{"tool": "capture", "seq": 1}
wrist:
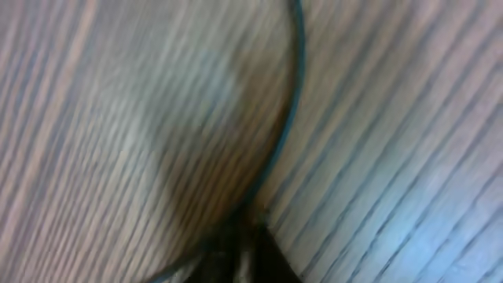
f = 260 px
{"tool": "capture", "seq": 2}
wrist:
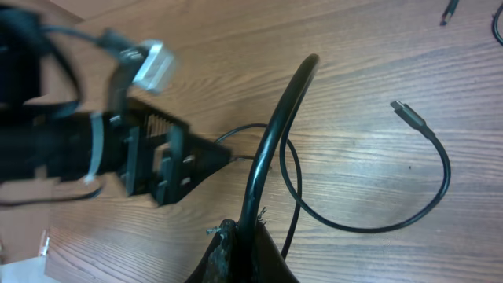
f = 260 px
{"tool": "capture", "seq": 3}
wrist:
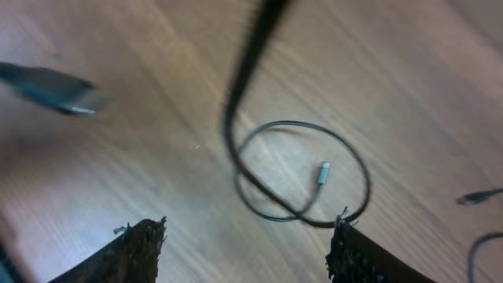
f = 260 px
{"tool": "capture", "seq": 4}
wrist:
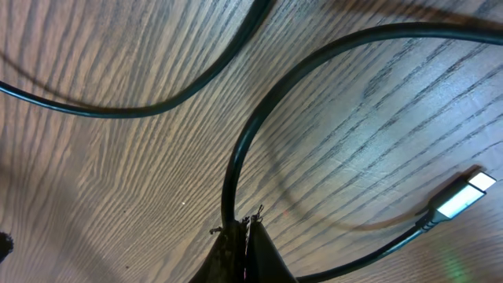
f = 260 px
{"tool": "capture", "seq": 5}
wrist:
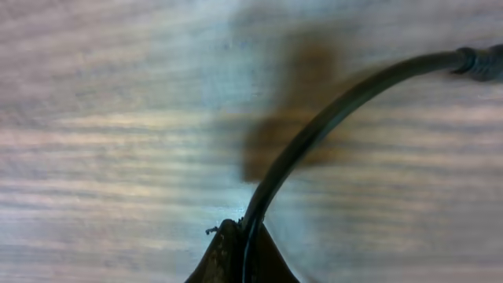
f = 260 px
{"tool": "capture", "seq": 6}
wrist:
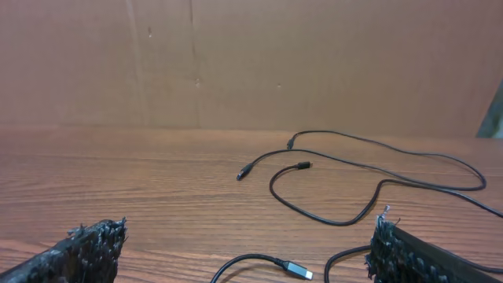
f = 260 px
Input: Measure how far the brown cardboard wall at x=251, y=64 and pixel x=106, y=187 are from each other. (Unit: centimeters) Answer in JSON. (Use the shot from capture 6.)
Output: {"result_cm": 38.3}
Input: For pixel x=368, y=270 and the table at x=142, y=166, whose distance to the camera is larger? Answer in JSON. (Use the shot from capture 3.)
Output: {"result": "table at x=142, y=166"}
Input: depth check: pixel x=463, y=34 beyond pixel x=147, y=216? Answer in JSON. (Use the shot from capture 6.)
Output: {"result": true}
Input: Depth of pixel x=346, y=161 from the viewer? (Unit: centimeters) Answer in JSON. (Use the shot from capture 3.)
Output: {"result_cm": 36.6}
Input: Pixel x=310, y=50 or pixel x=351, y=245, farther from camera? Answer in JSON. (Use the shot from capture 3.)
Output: {"result": "pixel x=310, y=50"}
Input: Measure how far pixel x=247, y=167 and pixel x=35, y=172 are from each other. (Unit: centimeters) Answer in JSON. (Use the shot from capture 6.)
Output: {"result_cm": 39.4}
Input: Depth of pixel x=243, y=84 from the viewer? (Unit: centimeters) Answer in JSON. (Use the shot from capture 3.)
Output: {"result_cm": 38.0}
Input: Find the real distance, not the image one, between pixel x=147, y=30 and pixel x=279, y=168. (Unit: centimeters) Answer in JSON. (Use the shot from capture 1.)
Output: {"result_cm": 7.0}
